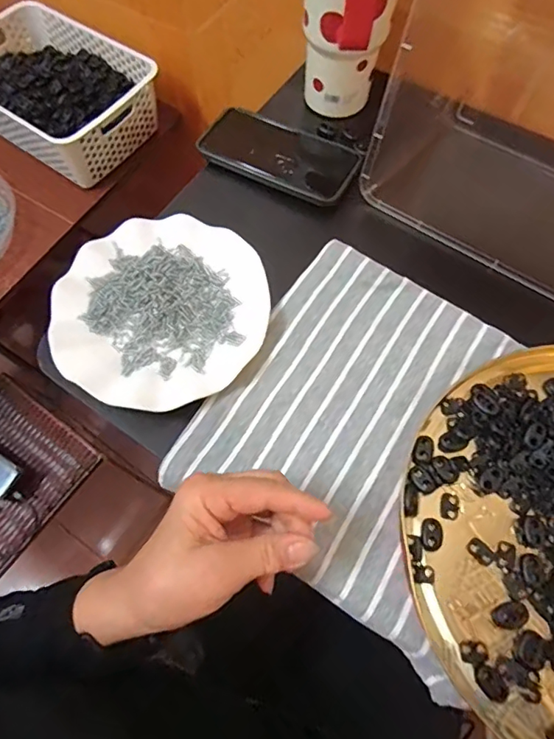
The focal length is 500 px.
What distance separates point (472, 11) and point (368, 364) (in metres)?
0.370

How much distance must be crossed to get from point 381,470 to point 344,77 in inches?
15.36

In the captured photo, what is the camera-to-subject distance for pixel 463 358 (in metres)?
0.434

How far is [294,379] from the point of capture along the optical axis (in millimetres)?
421

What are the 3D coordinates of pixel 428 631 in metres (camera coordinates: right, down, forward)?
(0.100, 0.174, 0.358)

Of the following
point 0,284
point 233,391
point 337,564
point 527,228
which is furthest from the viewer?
point 0,284

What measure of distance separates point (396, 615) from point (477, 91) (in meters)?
0.525

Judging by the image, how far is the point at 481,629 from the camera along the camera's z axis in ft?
1.175

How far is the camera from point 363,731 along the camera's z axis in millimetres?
415

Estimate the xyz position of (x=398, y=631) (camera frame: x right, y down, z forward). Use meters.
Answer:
(0.081, 0.175, 0.359)

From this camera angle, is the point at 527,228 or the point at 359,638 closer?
the point at 359,638

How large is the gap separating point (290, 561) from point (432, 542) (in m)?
0.128

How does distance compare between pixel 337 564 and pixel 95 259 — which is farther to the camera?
pixel 95 259

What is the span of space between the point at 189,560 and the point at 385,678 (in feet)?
0.820

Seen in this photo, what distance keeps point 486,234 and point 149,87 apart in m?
0.544

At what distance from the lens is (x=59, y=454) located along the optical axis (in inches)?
32.82

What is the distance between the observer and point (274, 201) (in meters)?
0.522

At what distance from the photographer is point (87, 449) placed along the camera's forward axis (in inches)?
32.24

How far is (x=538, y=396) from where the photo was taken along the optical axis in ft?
1.370

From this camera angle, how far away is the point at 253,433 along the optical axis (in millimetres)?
405

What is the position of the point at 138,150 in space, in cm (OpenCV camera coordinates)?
(-23.0, -36.3, 79.6)

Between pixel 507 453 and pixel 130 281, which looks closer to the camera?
pixel 507 453

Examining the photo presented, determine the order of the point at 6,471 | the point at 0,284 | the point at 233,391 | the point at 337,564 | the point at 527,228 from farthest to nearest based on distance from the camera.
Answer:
the point at 6,471, the point at 0,284, the point at 527,228, the point at 233,391, the point at 337,564
